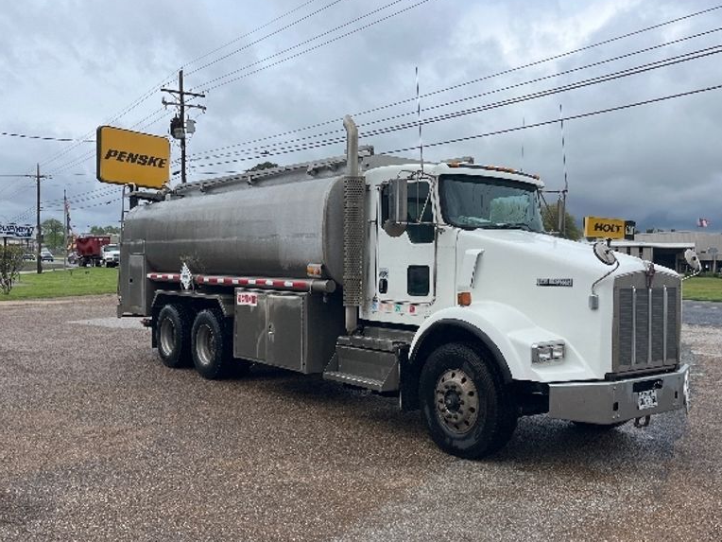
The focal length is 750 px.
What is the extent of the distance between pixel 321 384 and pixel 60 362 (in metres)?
4.96

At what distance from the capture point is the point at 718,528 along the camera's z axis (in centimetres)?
520

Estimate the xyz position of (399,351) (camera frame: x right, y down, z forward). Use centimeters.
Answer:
(40, 83, 776)

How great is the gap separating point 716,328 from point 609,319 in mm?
16311

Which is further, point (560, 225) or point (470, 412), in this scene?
point (560, 225)

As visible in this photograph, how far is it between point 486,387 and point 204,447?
2.80 meters

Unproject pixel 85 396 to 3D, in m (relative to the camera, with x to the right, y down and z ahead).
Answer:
(-3.61, 1.65, 9.92)

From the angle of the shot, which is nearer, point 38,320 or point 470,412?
point 470,412

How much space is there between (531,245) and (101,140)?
31.2 m

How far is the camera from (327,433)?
801cm

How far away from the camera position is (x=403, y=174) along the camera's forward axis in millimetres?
7915

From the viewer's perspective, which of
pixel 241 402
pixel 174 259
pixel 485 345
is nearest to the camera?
pixel 485 345

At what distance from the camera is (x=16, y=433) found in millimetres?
7862

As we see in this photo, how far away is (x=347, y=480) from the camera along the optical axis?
247 inches

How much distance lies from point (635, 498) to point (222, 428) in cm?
433

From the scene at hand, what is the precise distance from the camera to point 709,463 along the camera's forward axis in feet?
22.6

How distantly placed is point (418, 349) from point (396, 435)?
1.11 meters

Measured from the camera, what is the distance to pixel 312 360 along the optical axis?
29.2ft

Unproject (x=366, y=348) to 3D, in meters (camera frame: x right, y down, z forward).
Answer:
(0.06, 0.85, 8.26)

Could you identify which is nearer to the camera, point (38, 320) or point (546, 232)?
point (546, 232)

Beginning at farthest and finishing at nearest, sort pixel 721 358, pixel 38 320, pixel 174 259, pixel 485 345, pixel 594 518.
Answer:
pixel 38 320 → pixel 721 358 → pixel 174 259 → pixel 485 345 → pixel 594 518

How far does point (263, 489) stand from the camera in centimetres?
601

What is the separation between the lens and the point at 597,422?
6.22 m
